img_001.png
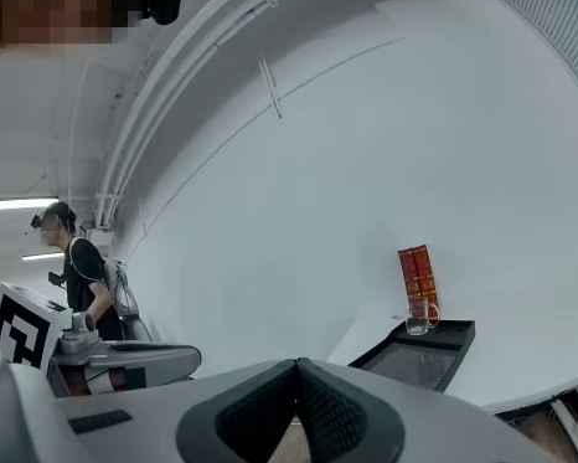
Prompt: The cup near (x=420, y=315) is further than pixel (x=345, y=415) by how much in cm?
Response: 38.3 cm

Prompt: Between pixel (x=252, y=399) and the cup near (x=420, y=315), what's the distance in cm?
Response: 56.8 cm

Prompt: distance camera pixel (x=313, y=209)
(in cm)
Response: 97.5 cm

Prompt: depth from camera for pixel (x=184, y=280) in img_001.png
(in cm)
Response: 171.8 cm

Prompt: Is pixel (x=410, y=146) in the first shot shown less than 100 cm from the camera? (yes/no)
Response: yes

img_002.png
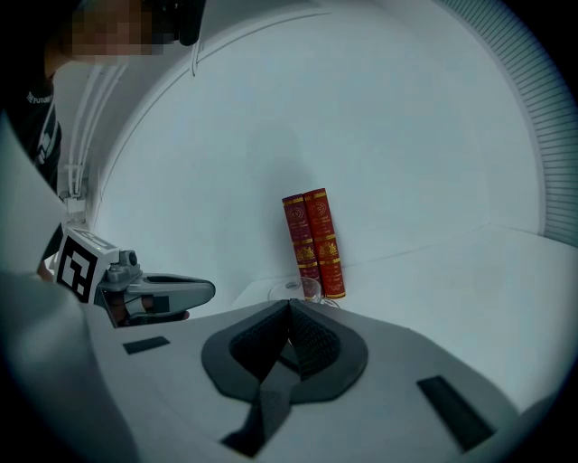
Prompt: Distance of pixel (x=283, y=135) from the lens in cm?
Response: 42.3 cm

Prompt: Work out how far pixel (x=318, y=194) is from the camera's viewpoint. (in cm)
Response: 28.4 cm

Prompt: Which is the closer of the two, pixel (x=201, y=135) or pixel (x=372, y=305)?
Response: pixel (x=372, y=305)

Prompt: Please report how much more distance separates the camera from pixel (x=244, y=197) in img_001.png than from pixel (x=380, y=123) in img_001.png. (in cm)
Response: 45.5 cm

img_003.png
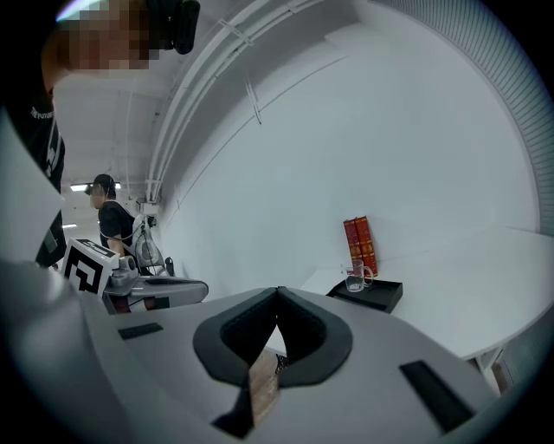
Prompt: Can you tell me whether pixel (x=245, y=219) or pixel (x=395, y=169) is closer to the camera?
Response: pixel (x=395, y=169)

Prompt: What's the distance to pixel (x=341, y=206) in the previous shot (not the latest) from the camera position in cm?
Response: 43.4 cm

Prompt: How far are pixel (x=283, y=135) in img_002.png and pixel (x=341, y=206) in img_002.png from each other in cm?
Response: 32.3 cm

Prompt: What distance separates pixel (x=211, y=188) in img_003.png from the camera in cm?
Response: 147.6 cm

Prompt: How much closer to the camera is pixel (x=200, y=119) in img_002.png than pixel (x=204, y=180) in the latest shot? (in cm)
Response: 110.5 cm

